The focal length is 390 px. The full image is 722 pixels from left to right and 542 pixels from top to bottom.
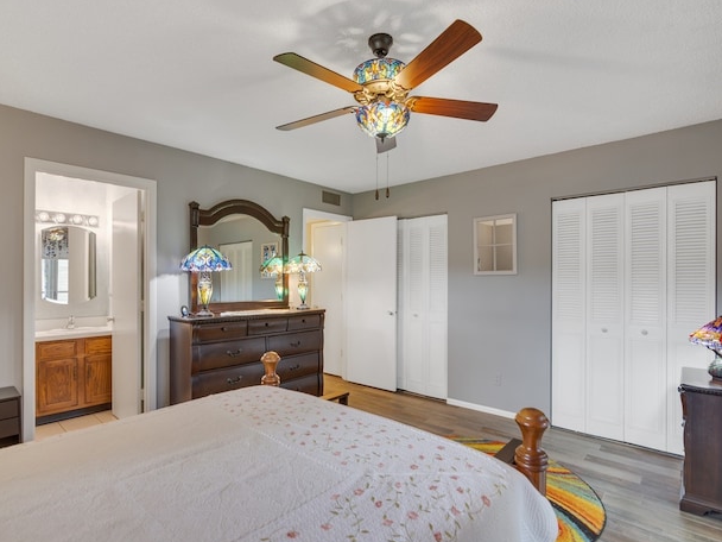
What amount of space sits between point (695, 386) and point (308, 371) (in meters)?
2.97

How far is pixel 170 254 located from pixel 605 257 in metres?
3.79

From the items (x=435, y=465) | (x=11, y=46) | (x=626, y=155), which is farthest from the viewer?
(x=626, y=155)

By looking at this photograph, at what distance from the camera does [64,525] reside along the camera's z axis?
2.99ft

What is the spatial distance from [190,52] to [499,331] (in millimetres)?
3472

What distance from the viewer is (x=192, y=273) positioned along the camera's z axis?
139 inches

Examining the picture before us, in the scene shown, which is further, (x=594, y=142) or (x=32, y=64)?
(x=594, y=142)

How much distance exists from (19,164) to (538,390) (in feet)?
14.9

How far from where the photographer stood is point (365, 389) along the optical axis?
490 cm

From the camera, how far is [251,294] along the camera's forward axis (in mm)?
4041

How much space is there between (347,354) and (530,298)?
8.08ft

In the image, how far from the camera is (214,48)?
78.2 inches

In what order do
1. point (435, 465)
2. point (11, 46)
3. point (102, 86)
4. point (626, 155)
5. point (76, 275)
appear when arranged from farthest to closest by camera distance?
point (76, 275) > point (626, 155) > point (102, 86) > point (11, 46) > point (435, 465)

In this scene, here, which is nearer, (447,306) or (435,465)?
(435,465)

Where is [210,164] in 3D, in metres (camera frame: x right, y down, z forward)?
(-1.43, -1.01, 3.73)

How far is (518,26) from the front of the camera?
182 cm

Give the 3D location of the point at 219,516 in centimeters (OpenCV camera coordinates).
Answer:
(-35, 61, 97)

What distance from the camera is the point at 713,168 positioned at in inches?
117

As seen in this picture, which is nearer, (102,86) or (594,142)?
(102,86)

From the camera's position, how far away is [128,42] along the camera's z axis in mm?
1927

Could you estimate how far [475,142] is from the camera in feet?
10.9

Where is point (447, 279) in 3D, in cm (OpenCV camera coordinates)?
(96, 10, 444)

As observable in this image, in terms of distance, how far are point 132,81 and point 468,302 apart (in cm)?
347
